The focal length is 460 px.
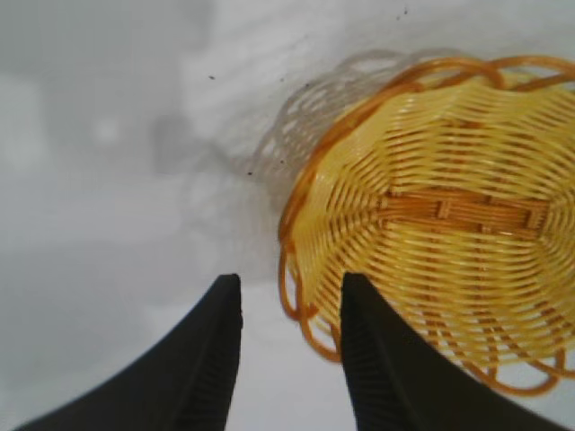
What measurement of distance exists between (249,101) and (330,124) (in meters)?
0.035

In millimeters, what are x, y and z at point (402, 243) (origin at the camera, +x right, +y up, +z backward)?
(44, -16, -187)

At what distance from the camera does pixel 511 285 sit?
198mm

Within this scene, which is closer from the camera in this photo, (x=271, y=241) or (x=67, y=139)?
(x=67, y=139)

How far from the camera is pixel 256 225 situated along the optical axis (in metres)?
0.199

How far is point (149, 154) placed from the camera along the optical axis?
182 mm

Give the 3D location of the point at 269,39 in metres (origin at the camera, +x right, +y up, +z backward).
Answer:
(-0.009, 0.064, -0.180)

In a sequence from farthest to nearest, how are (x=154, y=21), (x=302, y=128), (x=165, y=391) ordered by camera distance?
(x=302, y=128) > (x=154, y=21) > (x=165, y=391)

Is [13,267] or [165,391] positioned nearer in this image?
[165,391]

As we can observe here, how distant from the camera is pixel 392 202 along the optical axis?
0.184m

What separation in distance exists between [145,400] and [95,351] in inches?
5.93

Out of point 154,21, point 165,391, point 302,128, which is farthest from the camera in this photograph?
point 302,128

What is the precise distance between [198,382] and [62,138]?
13.3 centimetres

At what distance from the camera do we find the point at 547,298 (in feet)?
0.658

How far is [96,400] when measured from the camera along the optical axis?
6.8 centimetres

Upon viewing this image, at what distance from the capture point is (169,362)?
0.080 meters

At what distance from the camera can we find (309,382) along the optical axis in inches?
8.96

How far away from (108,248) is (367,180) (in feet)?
0.353

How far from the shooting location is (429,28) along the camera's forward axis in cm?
19.1

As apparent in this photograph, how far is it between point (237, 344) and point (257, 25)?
120 millimetres

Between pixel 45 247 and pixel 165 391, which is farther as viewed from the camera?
pixel 45 247

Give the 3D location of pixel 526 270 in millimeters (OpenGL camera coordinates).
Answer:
(99, -29, -199)

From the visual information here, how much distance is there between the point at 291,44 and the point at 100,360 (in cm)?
15.5
